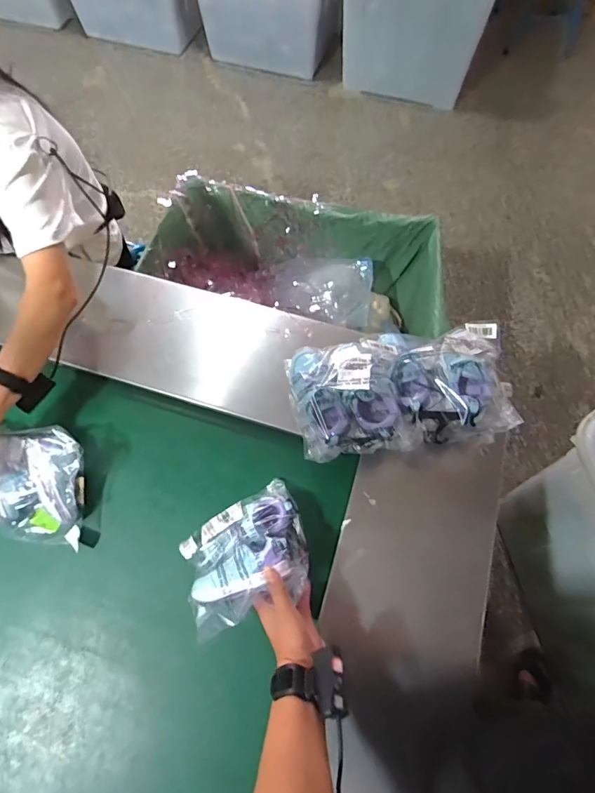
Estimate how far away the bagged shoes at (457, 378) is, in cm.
73.4
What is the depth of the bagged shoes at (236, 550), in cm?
67.9
